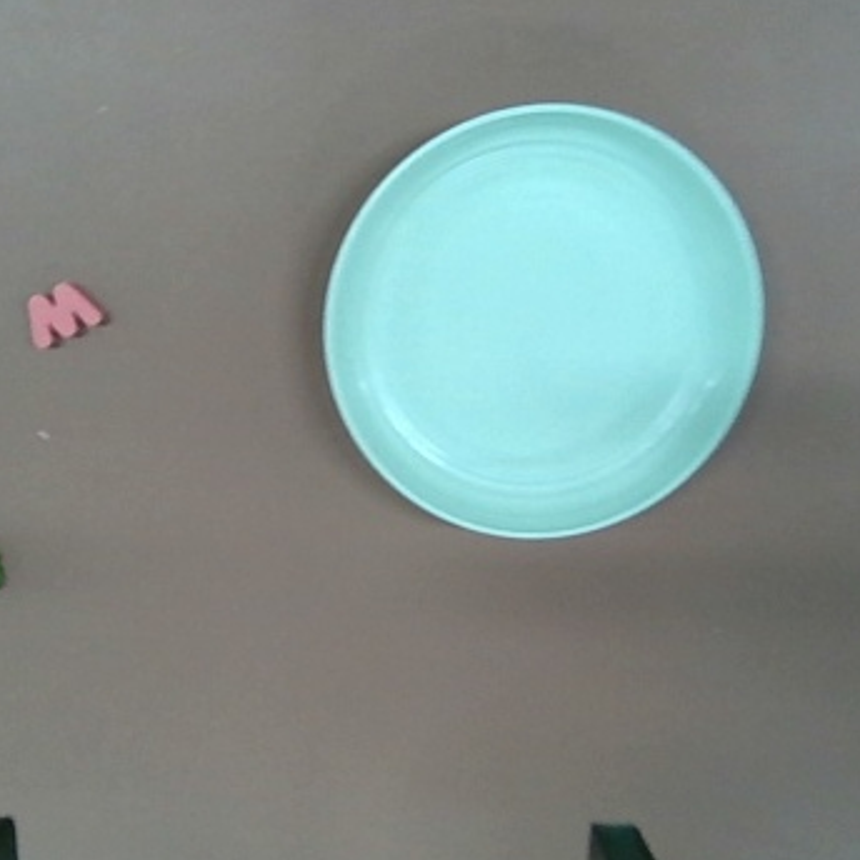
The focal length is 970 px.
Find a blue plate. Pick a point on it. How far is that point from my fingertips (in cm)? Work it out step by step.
Where the fingertips would meet: pixel (312, 846), depth ~ 16.4 cm
Blue plate: pixel (546, 301), depth ~ 45.8 cm
Forward = object depth - fingertip depth = 45.8 - 16.4 = 29.4 cm
Right of the fingertips ~ 9.1 cm
Down from the fingertips ~ -15.1 cm
Total distance = sqrt(forward**2 + right**2 + down**2) = sqrt(29.4**2 + 9.1**2 + (-15.1)**2) = 34.3 cm
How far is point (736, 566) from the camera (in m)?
0.500
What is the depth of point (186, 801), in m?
0.559
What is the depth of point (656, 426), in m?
0.471
